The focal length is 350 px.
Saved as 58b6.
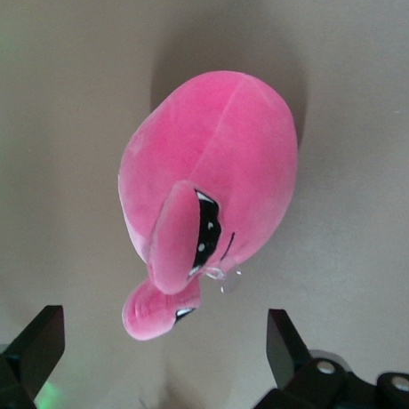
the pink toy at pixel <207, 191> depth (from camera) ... 9 in
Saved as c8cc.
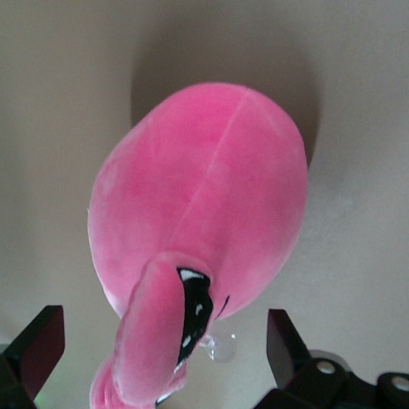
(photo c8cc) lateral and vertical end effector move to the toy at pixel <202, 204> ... Right by 1 in, up by 2 in
